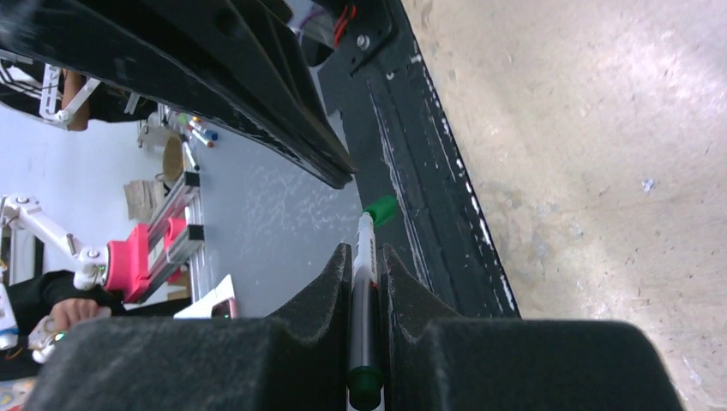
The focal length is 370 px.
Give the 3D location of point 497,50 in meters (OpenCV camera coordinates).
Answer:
(0.094, -0.118, 0.273)

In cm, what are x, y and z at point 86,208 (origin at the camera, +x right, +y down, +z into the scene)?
(-177.7, -1.4, 230.1)

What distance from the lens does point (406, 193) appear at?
0.322 meters

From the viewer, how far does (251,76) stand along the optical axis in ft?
0.435

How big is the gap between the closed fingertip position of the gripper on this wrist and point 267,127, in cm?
7.0

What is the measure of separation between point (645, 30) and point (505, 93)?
0.278 ft

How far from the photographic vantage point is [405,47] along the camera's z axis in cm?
34.2

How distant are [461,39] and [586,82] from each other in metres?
0.110

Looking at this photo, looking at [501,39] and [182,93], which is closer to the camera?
[182,93]

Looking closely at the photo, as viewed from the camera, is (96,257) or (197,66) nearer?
(197,66)

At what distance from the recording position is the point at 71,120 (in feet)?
5.025

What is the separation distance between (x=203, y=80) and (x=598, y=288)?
0.227 m

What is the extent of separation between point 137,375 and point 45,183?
2951mm

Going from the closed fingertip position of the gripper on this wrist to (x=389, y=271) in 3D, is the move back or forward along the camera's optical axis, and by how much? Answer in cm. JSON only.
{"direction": "back", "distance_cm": 3.4}

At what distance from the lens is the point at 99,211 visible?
7.677ft

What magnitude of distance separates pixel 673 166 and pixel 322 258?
0.301 meters

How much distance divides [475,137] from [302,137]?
16.9cm

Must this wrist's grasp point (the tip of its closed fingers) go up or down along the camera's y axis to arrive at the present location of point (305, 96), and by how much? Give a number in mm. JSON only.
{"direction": "up", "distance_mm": 79}

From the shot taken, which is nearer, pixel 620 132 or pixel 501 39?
pixel 620 132

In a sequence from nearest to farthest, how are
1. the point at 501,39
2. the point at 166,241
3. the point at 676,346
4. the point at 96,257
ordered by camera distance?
1. the point at 676,346
2. the point at 501,39
3. the point at 166,241
4. the point at 96,257

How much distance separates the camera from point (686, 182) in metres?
0.188

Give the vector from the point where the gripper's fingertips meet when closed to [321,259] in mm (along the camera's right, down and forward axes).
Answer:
(-51, 25, 250)

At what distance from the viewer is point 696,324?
0.594ft

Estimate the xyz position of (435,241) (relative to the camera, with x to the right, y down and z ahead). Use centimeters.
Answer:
(5.2, 2.5, 29.7)

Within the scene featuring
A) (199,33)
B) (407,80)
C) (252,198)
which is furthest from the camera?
(252,198)

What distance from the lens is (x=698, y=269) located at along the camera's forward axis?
0.598 ft

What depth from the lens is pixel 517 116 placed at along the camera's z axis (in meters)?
0.258
